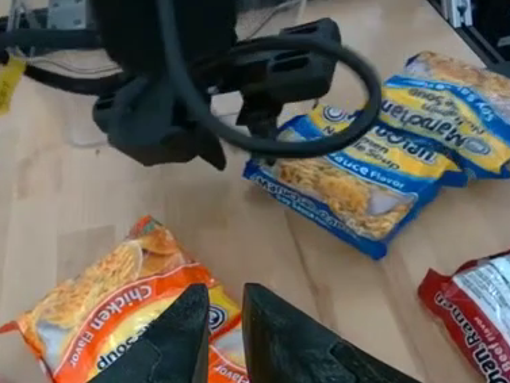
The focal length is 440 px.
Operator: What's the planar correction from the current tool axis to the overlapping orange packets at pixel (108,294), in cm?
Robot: Aligning the claw with the overlapping orange packets at pixel (108,294) in the end effector's frame takes 6.5 centimetres left and 8.3 centimetres down.
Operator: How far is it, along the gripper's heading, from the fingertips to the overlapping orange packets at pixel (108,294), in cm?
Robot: Roughly 16.6 centimetres.
